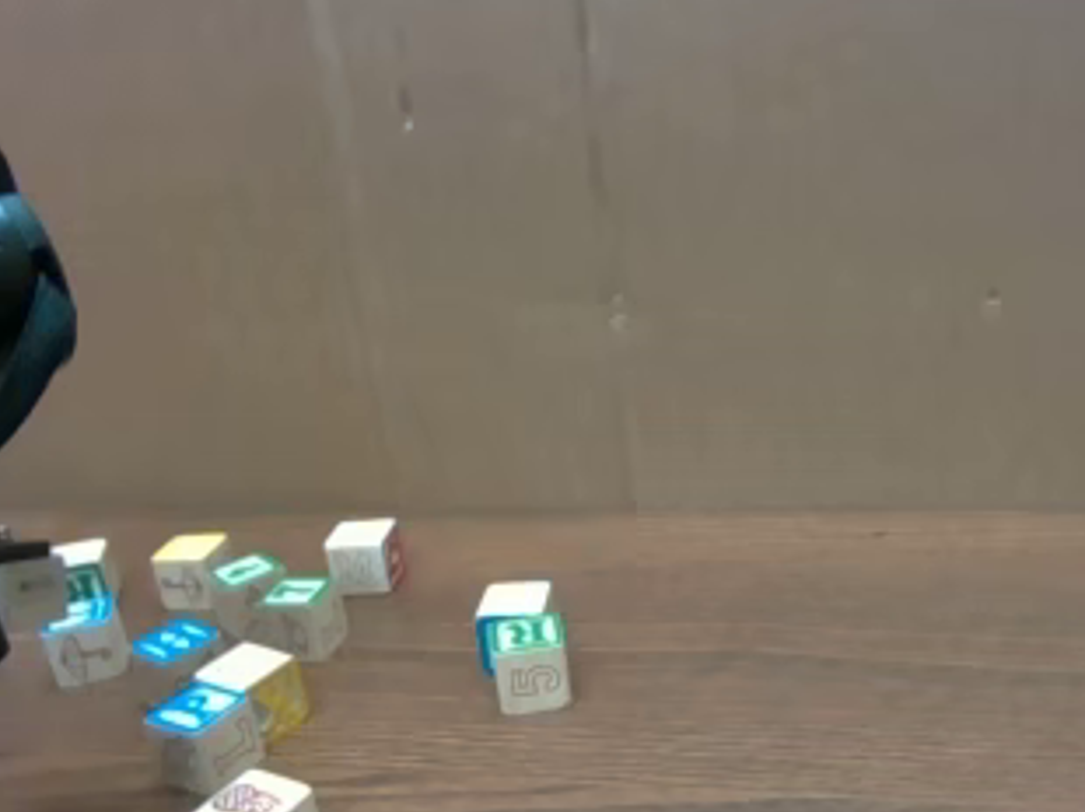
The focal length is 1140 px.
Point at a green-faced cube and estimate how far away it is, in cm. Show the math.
Location: (533, 635)
Opposite edges: (525, 618), (534, 712)
Size in pixels = √((534 − 525)² + (712 − 618)²) = 94 px
Physical size ≈ 4.0 cm
Distance from the camera = focal length × physical size ÷ size in pixels = 1140 × 4.0 ÷ 94 = 48.5 cm
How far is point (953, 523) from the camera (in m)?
0.601
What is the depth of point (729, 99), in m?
0.549
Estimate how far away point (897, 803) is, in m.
0.399
